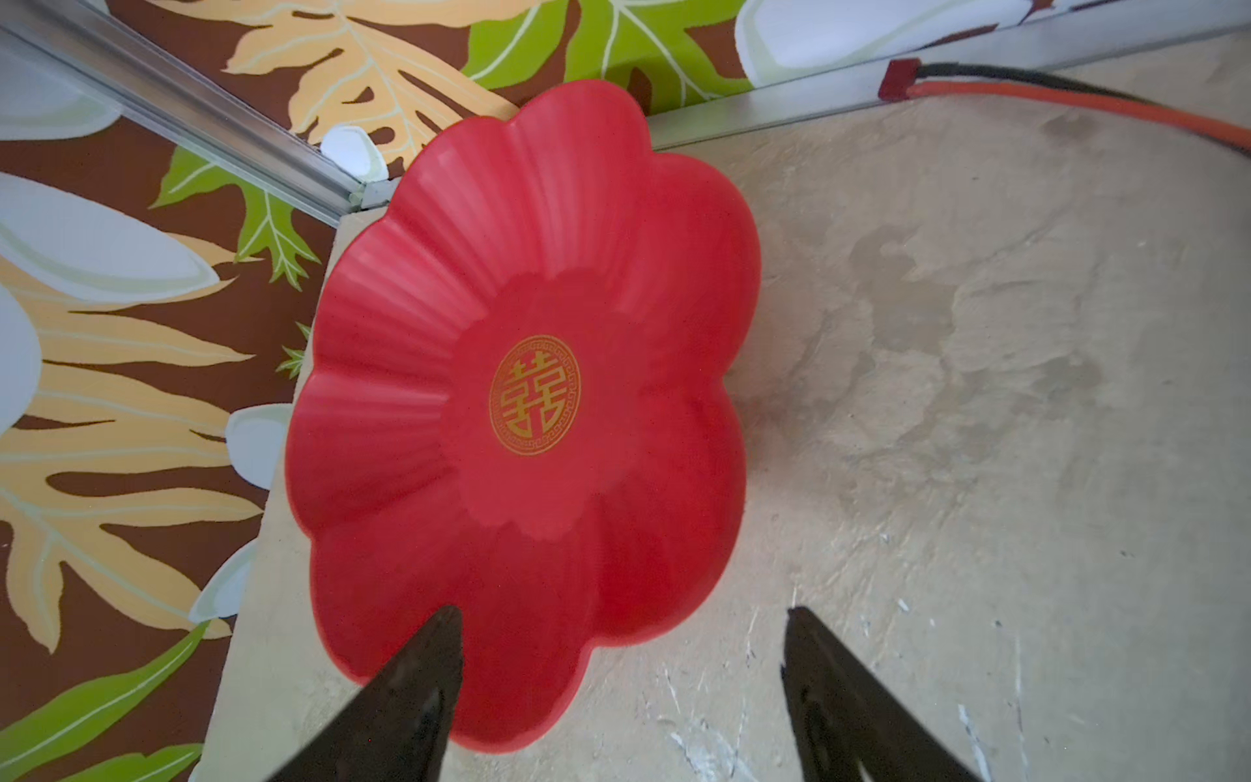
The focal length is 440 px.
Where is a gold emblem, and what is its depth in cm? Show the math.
Location: (536, 389)
Edges: (520, 454), (549, 336)
Apparent size = √((549 − 520)² + (454 − 336)²) = 122 px
Actual size ≈ 6.2 cm
Depth = focal length × actual size / apparent size = 440 × 6.2 / 122 = 22.4 cm
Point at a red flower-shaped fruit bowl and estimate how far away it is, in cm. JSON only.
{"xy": [518, 468], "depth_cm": 23.2}
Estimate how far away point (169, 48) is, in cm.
28.2
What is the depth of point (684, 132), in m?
0.237
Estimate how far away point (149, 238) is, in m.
0.309
